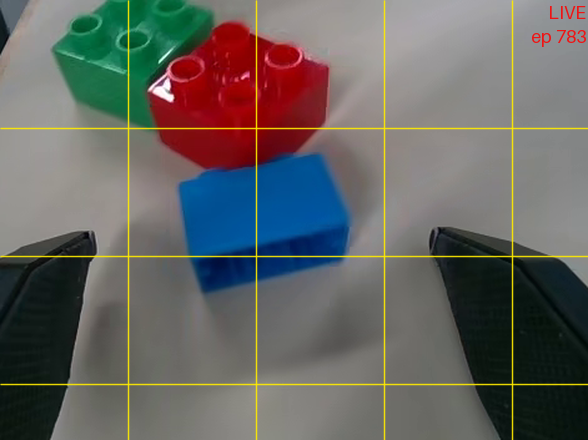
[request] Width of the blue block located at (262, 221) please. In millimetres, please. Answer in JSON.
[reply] {"value_mm": 31}
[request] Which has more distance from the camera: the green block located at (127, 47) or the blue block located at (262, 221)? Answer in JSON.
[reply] {"value": "green block"}
